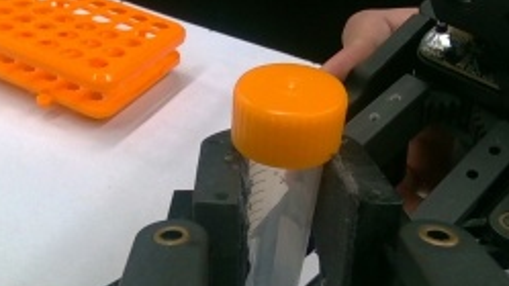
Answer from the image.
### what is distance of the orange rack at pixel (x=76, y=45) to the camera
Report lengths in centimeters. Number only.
34.1

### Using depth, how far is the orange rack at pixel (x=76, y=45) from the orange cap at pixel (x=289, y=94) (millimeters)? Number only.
299

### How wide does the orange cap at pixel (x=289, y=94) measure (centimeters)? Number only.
2.1

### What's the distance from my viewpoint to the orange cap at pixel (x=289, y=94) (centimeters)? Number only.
8.2

